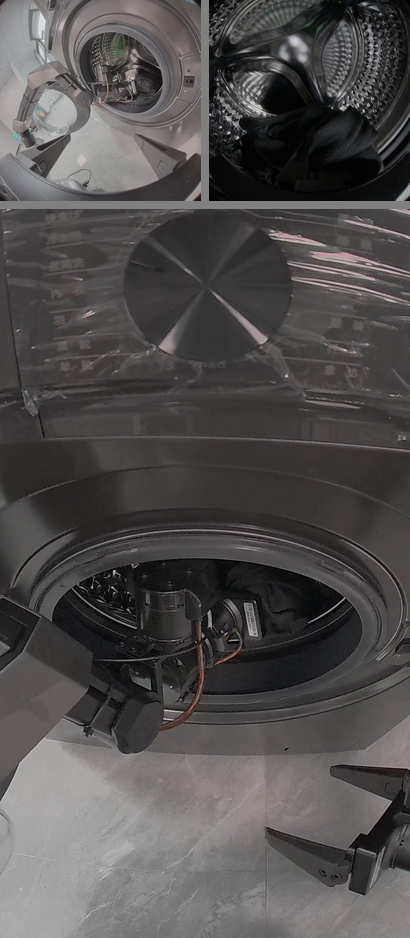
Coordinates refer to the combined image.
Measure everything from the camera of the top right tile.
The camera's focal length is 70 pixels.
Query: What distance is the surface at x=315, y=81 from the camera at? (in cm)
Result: Roughly 19.8 centimetres
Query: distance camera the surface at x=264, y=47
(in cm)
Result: Roughly 12.0 centimetres
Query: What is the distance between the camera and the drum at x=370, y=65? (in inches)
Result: Roughly 7.0 inches
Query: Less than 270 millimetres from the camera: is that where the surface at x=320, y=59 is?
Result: Yes
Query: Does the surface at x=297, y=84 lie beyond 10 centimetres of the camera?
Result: Yes
